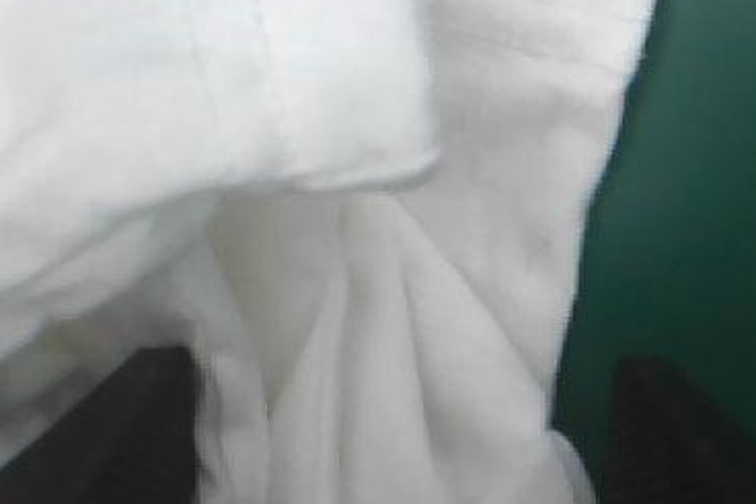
how far do my fingers have to go to hit the hemmed sleeve cuff at x=311, y=21, each way
0.9 centimetres left, then 5.1 centimetres up, then 0.7 centimetres back.
